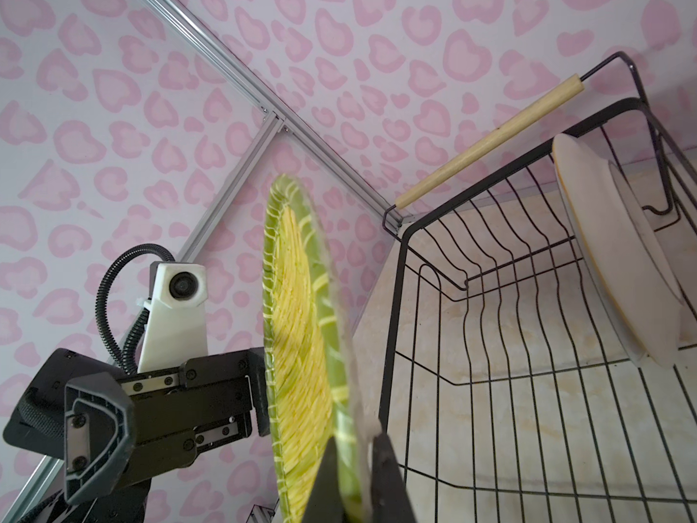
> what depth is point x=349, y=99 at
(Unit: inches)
Point x=349, y=99 sits about 25.8 inches away.
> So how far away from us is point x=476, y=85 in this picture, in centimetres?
Around 50.1 centimetres.
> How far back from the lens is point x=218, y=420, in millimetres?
About 257 millimetres.
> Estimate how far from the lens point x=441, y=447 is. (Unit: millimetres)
Roughly 452 millimetres.
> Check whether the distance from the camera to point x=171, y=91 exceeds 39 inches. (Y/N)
N
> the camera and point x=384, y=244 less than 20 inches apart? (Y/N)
N
